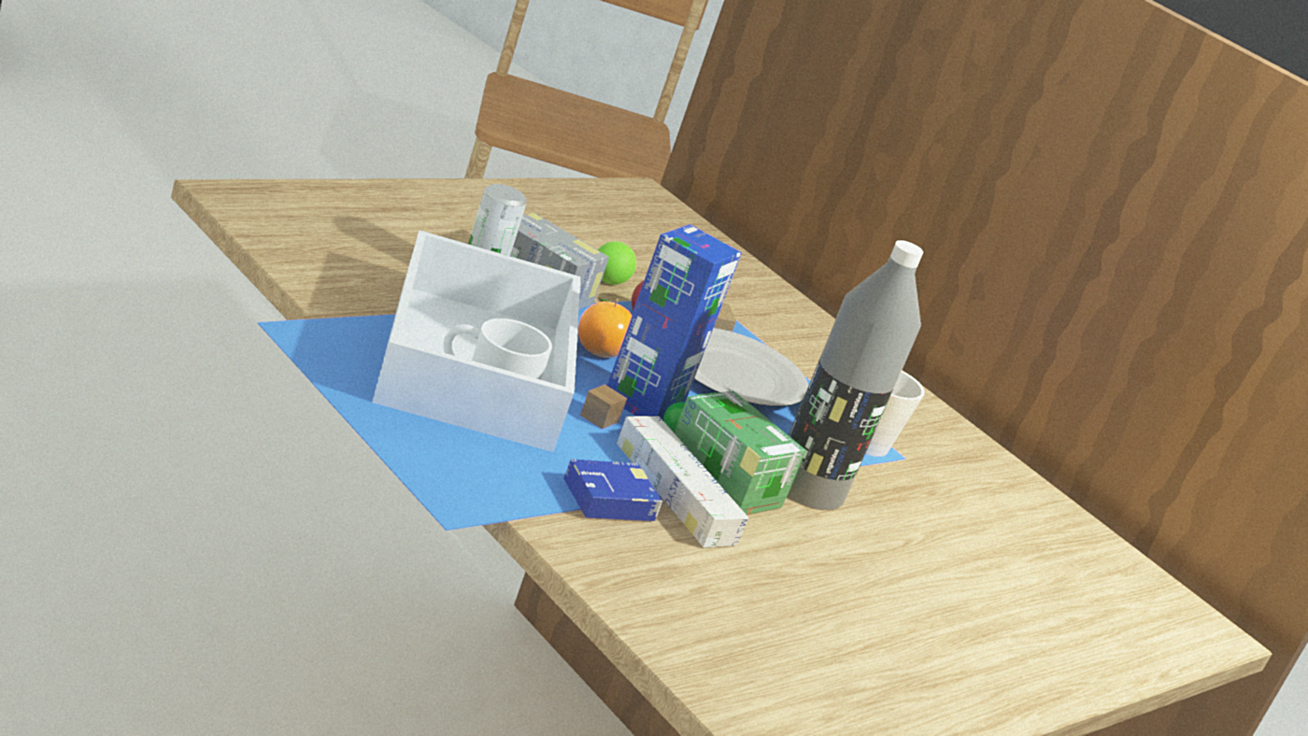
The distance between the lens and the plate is 2.29 meters.
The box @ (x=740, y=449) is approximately 0.09 meters in width.
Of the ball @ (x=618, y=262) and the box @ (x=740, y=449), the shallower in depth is the box.
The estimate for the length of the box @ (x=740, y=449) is 0.15 meters.
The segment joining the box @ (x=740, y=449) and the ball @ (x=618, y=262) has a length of 0.49 meters.
